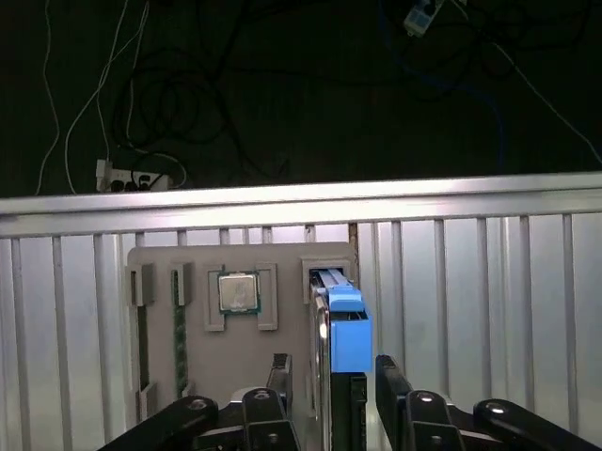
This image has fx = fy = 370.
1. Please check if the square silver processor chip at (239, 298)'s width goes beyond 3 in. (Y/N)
N
